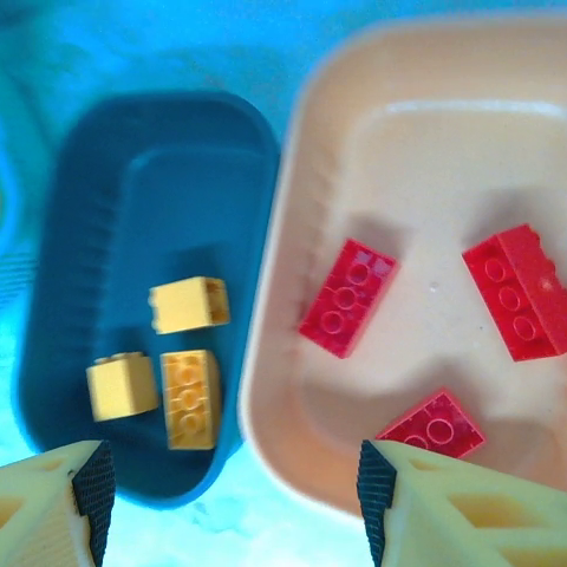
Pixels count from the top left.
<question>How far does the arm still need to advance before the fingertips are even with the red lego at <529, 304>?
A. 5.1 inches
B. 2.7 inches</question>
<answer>A.</answer>
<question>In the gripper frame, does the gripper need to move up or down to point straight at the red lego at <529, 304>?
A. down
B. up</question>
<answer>A.</answer>
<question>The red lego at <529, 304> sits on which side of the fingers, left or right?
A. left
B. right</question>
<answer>B.</answer>
